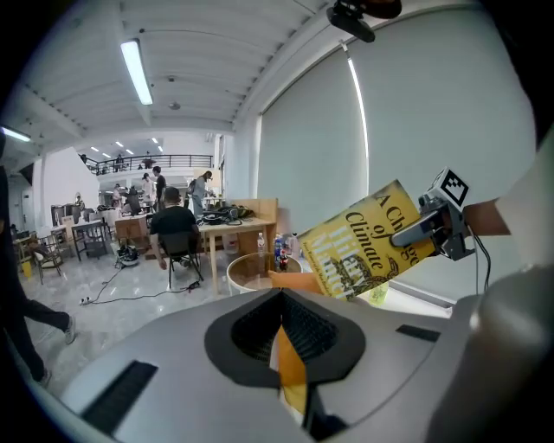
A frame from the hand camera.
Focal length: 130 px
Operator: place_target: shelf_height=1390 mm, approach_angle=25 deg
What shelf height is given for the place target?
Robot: The shelf height given is 1390 mm.
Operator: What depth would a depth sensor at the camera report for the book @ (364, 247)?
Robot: around 0.22 meters
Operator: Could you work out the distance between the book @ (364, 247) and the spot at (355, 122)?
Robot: around 1.06 meters
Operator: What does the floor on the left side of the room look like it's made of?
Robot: It looks like smooth, polished concrete or a similar glossy hard surface.
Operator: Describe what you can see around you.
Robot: You are in a large, bright indoor workspace with a white ceiling, strip lights and big pale blinds on the right. Several people are around desks and chairs in the background, with a cable running across the floor. On the right, a gripper with a black-and-white marker holds up a yellow book.
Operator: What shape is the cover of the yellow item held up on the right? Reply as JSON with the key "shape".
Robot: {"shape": "rectangular"}
